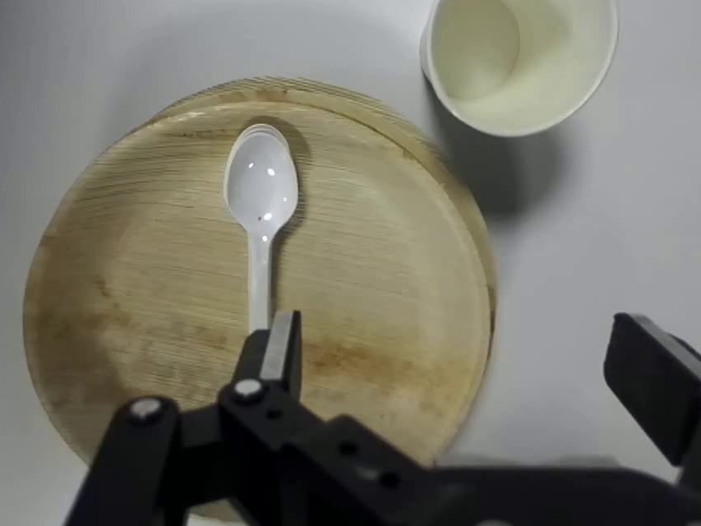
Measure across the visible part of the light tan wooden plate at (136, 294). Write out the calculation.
Real size ≈ 23.5 cm
Opposite edges: (31, 268), (492, 271)
Size in pixels = √((492 − 31)² + (271 − 268)²) = 461 px
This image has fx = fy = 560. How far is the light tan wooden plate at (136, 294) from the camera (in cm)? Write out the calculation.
Depth = focal length × real size / size in pixels = 560 × 23.5 / 461 = 28.5 cm
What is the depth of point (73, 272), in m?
0.293
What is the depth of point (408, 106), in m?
0.321
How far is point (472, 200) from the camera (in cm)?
30.3
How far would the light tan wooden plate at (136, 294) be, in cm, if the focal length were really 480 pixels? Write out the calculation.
Depth = focal length × real size / size in pixels = 480 × 23.5 / 461 = 24.5 cm
